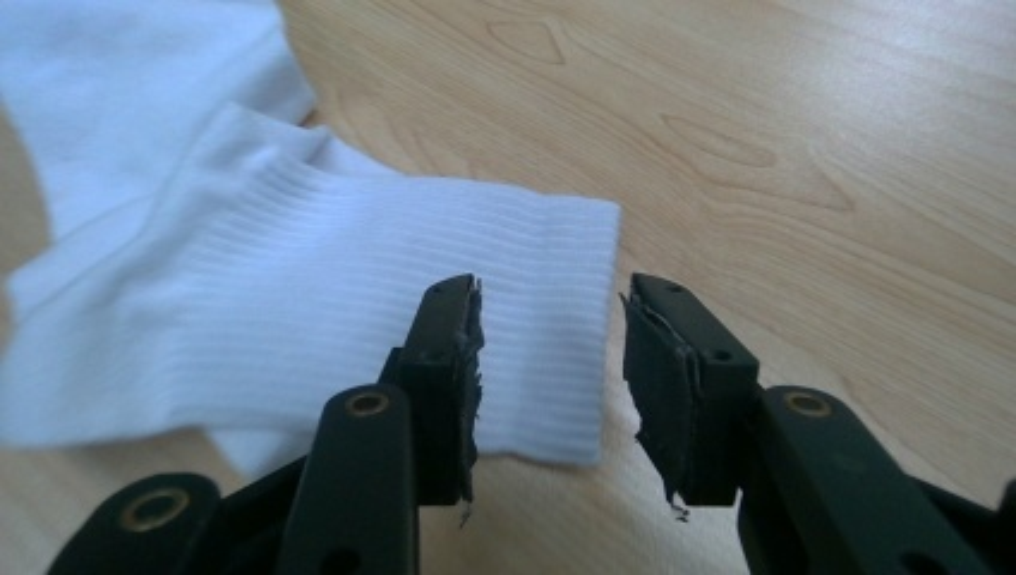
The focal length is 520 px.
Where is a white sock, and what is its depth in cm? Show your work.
Position in the image: (300, 298)
Edges: (53, 239), (617, 239)
Size in pixels = 617 - 53 = 564 px
Physical size ≈ 15.6 cm
Depth = focal length × physical size / size in pixels = 520 × 15.6 / 564 = 14.4 cm
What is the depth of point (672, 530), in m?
0.121
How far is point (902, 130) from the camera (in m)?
0.158
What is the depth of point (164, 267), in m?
0.133
